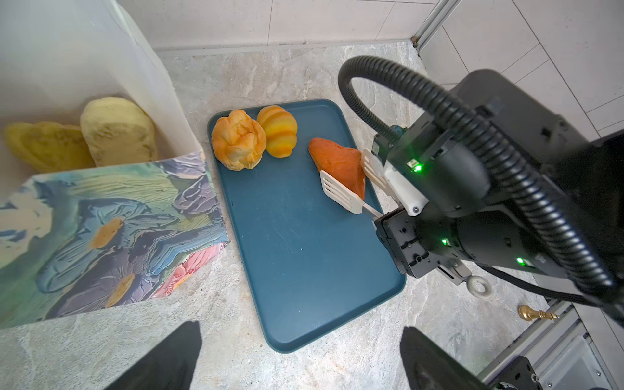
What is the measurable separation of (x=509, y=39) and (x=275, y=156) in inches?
22.89

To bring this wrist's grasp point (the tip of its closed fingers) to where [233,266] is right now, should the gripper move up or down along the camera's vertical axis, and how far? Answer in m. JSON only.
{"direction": "down", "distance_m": 0.034}

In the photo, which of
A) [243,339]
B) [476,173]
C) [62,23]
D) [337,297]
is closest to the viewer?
[476,173]

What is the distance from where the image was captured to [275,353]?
32.2 cm

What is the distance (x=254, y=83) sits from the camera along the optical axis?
1.426ft

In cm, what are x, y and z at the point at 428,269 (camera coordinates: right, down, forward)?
(13.3, 6.1, 22.9)

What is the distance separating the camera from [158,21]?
0.376 meters

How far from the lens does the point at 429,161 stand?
0.455 ft

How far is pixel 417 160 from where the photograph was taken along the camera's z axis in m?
0.144

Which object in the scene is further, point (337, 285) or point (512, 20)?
point (512, 20)

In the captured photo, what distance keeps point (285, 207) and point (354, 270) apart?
6.25 inches

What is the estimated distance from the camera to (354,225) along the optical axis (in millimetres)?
404

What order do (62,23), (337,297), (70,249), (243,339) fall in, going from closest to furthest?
(70,249)
(62,23)
(243,339)
(337,297)

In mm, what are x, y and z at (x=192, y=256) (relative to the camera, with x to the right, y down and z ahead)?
(-133, 56, 267)

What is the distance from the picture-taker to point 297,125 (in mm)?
390

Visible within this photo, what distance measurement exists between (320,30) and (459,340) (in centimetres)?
67.6

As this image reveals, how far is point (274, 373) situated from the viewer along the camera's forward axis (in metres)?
0.315

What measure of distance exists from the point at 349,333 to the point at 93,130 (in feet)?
1.334

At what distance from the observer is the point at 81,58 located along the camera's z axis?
8.18 inches

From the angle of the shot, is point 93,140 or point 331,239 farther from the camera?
point 331,239

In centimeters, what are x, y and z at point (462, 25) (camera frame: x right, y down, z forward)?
(40.8, -43.1, 55.5)

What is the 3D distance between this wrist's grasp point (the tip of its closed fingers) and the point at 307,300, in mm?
270

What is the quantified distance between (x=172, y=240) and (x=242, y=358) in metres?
0.215

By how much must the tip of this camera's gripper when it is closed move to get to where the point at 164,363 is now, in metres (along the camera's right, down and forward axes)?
(-0.041, -0.006, -0.027)

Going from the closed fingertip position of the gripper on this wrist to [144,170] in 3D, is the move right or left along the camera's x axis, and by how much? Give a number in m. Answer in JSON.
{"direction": "left", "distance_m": 0.064}

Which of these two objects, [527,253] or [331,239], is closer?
[527,253]

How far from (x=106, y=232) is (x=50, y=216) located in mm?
33
